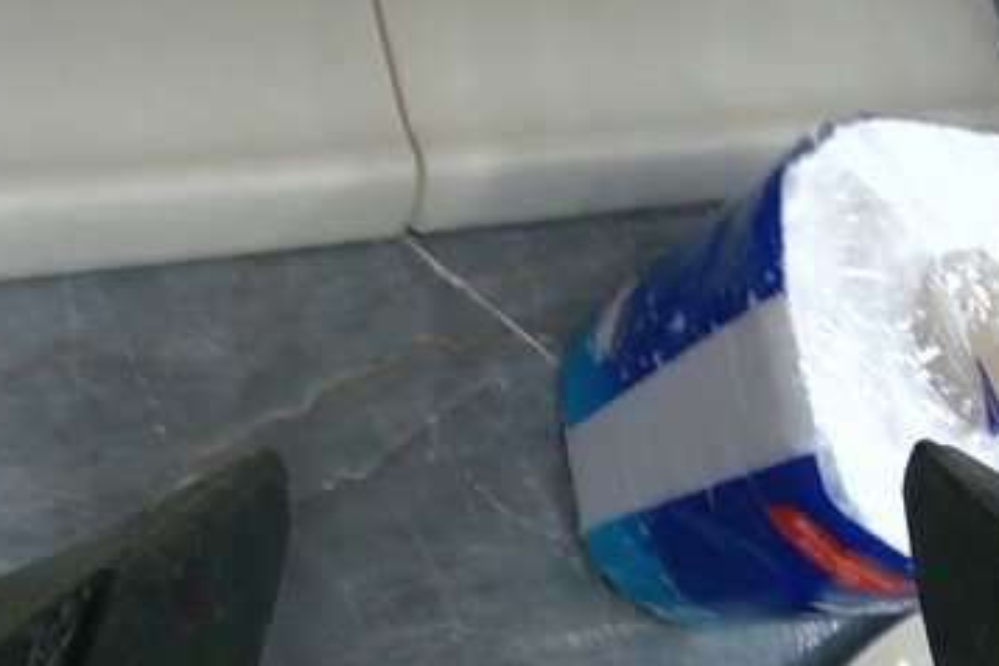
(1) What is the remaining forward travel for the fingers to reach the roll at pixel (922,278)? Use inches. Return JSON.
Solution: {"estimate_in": 2.8}
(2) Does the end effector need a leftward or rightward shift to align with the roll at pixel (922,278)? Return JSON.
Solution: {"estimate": "right"}
